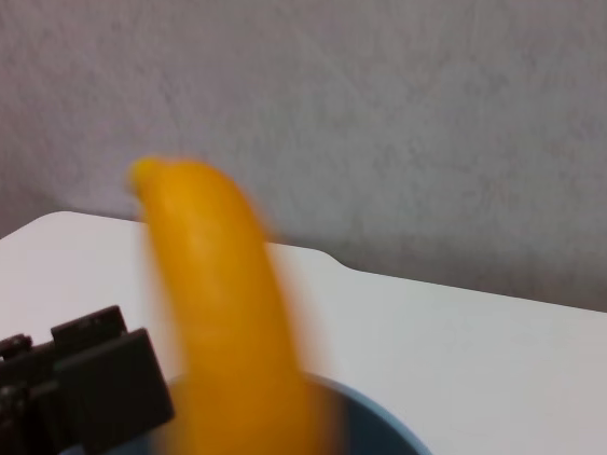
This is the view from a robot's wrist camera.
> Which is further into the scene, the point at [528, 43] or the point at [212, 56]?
the point at [212, 56]
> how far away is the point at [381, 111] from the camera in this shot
53.9 centimeters
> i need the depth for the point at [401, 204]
57.6 centimeters
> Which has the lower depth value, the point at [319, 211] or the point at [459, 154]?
the point at [459, 154]
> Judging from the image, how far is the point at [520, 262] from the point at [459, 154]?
10.7 centimeters
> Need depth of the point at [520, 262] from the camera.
54.8 centimeters
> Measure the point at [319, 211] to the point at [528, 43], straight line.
24.8 centimeters
